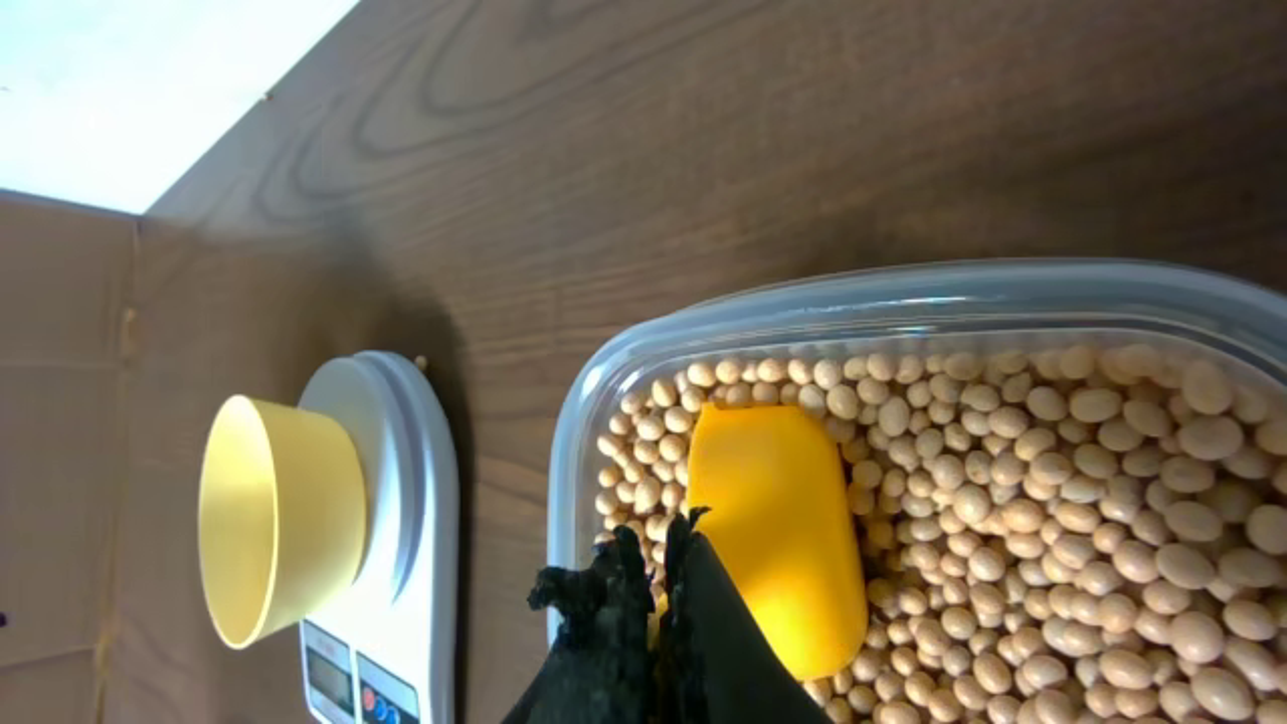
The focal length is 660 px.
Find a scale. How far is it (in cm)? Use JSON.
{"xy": [377, 636], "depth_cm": 33.6}
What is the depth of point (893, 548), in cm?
14.6
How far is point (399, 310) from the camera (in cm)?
39.0
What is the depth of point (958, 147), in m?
0.181
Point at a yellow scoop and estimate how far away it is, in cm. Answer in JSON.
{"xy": [767, 473], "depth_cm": 14.0}
